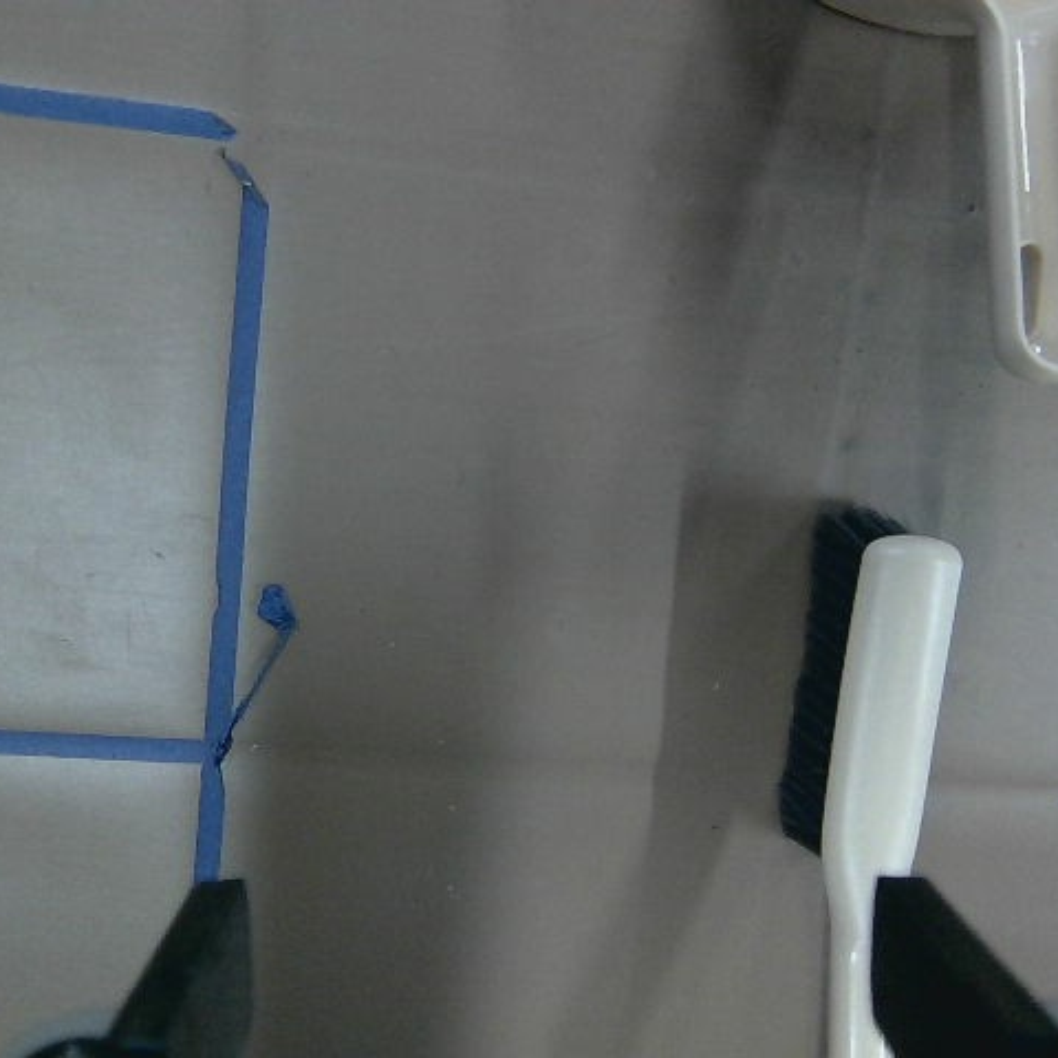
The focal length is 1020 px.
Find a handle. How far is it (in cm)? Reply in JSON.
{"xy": [907, 594], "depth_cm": 37.4}
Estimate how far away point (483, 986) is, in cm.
43.8
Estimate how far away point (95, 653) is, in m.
0.397
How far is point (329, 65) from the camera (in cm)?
37.4
